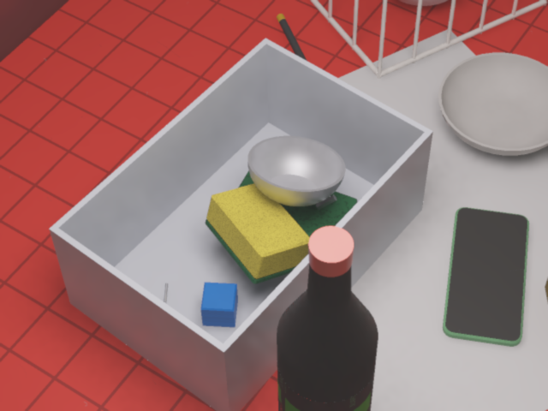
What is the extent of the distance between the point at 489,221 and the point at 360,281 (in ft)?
0.48

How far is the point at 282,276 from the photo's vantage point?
1114 mm

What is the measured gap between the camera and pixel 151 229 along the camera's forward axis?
3.764ft

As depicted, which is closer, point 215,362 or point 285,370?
point 285,370

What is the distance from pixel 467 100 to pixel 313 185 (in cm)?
23.8

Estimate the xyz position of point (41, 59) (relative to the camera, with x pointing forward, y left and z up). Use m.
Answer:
(1.304, 0.263, 0.165)

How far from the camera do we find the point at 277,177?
1.11 meters

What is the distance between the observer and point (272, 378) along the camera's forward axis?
1.05 m

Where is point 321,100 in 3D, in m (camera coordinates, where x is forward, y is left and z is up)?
(1.145, -0.047, 0.104)

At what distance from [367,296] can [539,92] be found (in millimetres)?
319

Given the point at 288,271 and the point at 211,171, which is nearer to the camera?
the point at 288,271

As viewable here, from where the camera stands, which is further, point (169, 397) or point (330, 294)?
point (169, 397)

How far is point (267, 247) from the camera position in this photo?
1.03 metres

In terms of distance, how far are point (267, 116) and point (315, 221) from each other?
0.16 meters

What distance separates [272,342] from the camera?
101.0 cm

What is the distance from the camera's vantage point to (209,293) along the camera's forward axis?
1067 mm

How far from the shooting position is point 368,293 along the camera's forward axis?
3.625 feet

